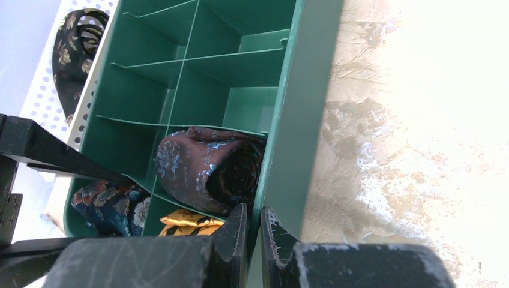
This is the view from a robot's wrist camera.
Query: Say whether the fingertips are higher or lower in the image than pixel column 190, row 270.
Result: Higher
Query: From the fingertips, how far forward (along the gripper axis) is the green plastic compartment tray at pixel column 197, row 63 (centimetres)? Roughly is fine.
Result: 14 cm
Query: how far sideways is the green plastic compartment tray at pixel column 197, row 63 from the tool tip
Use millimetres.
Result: Left by 51 mm
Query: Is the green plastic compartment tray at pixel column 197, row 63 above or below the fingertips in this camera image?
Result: Above
